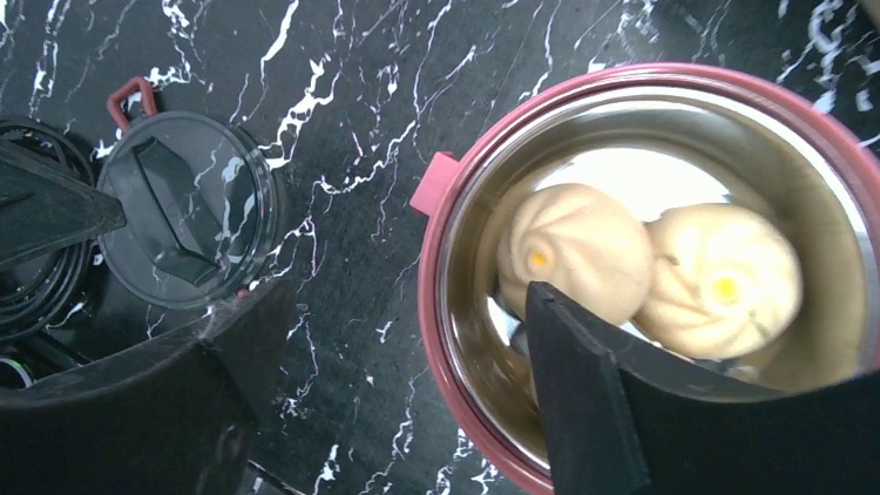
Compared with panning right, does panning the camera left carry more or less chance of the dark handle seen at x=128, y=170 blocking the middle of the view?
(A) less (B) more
B
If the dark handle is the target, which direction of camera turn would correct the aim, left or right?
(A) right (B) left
B
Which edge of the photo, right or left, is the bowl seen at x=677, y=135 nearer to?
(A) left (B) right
B
